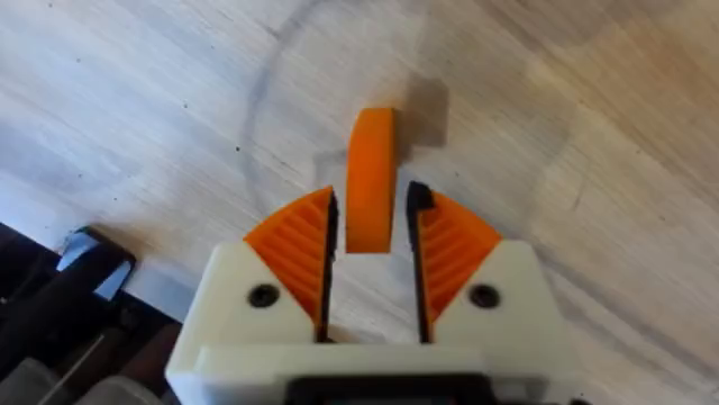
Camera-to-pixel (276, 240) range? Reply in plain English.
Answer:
From the lens, pixel (276, 240) is about 6.6 in away.
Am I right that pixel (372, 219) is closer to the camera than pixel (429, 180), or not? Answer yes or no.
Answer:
yes
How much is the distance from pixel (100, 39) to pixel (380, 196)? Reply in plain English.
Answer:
In the real scene, pixel (100, 39) and pixel (380, 196) are separated by 7.6 in, point to point.
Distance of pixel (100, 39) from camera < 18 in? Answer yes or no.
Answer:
yes
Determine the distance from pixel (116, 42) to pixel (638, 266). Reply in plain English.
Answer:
The straight-line distance between pixel (116, 42) and pixel (638, 266) is 14.0 in.
